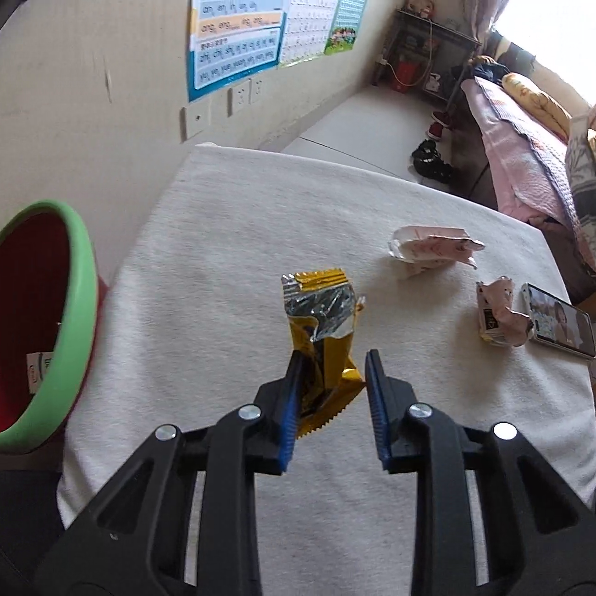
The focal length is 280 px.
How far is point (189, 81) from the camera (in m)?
0.41
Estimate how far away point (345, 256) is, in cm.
24.9
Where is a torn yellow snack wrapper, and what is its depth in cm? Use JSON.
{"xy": [321, 303], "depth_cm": 10.6}
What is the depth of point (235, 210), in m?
0.25
